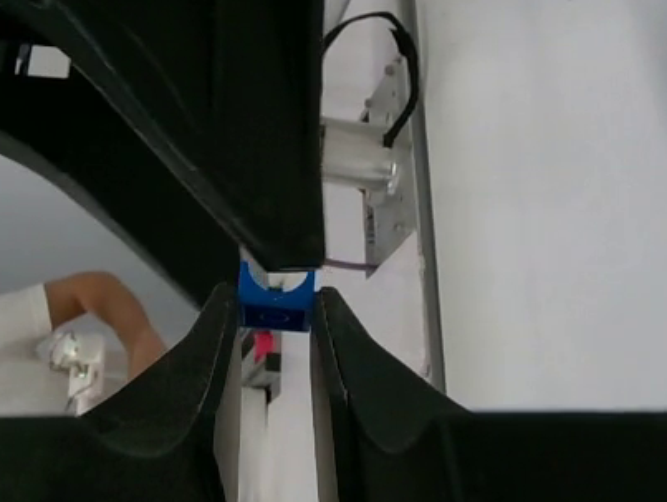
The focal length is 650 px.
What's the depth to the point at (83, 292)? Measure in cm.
The range from the camera to the point at (83, 292) is 155.6cm.
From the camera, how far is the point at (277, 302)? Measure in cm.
The point at (277, 302) appears at a camera distance of 13.4cm.
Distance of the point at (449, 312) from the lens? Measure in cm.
Seen from the camera, the point at (449, 312) lies at a depth of 51.6cm.
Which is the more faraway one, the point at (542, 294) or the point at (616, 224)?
As for the point at (542, 294) and the point at (616, 224), the farther away is the point at (542, 294).
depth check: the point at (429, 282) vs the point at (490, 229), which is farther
Checking the point at (429, 282) against the point at (490, 229), the farther from the camera turns out to be the point at (429, 282).
